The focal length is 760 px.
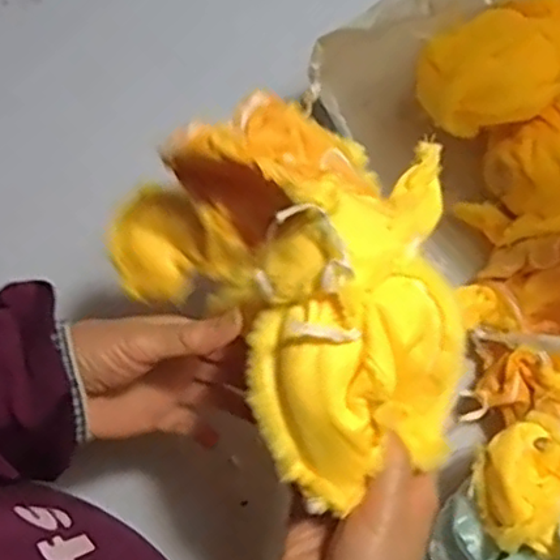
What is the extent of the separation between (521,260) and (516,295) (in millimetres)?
29

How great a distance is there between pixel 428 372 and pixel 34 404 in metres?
0.21

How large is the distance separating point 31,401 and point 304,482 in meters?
0.15

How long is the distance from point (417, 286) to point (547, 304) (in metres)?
0.26

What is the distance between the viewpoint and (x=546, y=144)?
63.4cm

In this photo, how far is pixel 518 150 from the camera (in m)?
0.64

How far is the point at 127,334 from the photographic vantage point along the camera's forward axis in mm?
411

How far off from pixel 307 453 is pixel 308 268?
91mm

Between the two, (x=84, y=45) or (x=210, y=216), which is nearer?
(x=210, y=216)

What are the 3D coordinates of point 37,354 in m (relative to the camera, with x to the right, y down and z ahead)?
(-0.129, 0.039, 0.404)

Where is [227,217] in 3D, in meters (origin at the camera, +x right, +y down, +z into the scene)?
(-0.028, -0.034, 0.412)

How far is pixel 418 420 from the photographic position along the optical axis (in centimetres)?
39.7

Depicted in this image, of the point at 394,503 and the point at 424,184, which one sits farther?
the point at 424,184

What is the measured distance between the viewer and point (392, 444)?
0.38m

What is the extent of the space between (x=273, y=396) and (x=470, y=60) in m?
0.38

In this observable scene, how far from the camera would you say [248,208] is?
0.40m

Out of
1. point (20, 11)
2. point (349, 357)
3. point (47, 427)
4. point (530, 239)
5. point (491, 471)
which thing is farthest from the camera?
point (20, 11)

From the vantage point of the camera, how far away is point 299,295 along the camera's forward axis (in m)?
0.37

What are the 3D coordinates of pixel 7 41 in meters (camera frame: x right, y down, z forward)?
(-0.272, -0.238, 0.759)

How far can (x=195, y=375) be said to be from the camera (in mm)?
478

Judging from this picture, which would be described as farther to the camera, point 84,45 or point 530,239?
point 84,45

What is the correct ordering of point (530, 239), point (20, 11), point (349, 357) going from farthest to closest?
point (20, 11)
point (530, 239)
point (349, 357)

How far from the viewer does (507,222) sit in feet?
2.12
